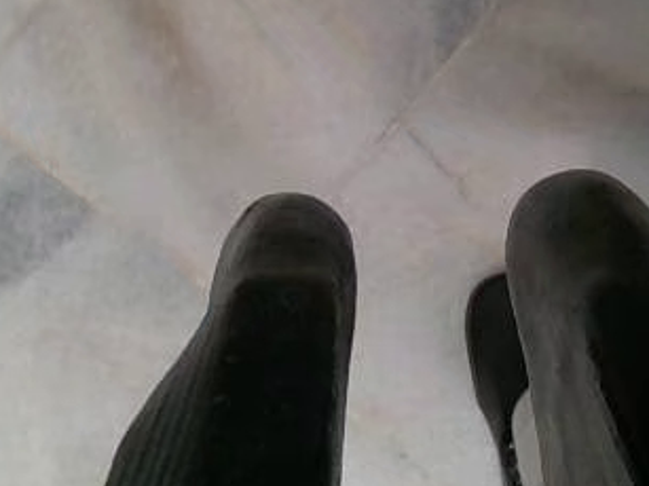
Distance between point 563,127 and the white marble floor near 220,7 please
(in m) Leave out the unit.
0.270
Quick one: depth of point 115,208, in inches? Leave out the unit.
26.1
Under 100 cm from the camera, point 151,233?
Yes
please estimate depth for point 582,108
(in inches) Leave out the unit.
24.0
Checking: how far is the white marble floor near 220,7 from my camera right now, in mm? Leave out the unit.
641
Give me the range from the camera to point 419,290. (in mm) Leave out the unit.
636
